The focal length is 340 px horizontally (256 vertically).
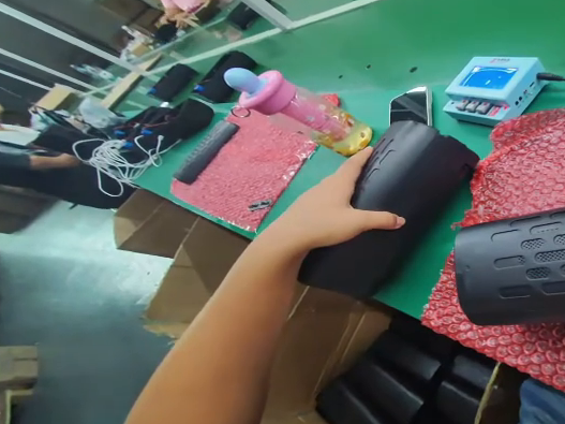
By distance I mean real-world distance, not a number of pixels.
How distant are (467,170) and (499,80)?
5.62 inches

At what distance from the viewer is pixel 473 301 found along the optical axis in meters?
0.192

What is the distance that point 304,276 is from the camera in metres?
0.350

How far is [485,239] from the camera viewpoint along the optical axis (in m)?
0.196

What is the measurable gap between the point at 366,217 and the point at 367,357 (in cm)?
79.4

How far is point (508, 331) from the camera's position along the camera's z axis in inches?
9.41

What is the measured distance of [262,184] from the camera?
29.56 inches

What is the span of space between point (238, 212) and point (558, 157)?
2.001 feet

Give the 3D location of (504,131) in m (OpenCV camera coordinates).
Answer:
(0.209, -0.114, 0.303)

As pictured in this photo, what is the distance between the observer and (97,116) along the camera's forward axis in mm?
2483

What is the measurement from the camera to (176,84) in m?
2.058

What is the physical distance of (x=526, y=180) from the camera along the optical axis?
0.278m

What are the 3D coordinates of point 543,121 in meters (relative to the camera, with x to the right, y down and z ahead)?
(0.243, -0.127, 0.278)

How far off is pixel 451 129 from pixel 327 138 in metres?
0.191

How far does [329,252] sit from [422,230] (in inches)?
3.53

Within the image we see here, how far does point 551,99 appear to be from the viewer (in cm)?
29.8

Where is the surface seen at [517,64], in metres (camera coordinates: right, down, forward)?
(0.225, -0.215, 0.298)
